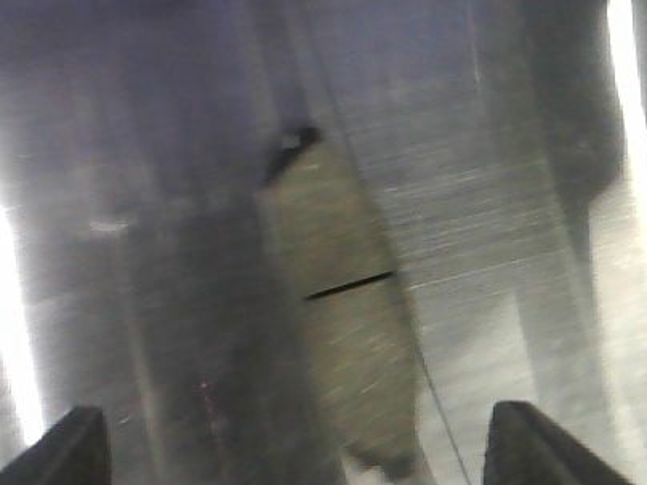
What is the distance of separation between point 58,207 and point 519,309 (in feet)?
0.51

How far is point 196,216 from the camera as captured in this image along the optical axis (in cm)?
26.3

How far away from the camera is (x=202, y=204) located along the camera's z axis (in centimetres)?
26.5

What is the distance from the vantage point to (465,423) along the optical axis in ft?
0.86

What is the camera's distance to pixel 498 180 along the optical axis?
282mm

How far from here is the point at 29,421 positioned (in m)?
0.22

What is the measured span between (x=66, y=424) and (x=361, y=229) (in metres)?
0.17

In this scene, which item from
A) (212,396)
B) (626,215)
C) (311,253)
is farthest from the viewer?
(626,215)

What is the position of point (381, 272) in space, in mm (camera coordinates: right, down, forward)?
(20, 10, 268)

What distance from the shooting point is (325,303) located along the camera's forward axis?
10.29 inches

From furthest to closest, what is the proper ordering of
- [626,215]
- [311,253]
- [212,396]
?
[626,215], [311,253], [212,396]

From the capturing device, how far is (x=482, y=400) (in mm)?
265

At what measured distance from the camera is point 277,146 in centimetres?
27.2

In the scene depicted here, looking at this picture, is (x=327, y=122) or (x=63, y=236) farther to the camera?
(x=327, y=122)

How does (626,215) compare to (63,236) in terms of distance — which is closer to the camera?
(63,236)

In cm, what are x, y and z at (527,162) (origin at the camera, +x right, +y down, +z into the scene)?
(7.3, -2.8, 28.5)

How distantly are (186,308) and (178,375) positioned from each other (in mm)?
20

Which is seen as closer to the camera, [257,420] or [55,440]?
[55,440]

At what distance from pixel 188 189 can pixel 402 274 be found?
0.256 ft

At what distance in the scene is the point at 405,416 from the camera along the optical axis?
260 millimetres

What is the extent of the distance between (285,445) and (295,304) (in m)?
0.05

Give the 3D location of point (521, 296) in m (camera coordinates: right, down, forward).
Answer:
(0.068, 0.019, 0.274)
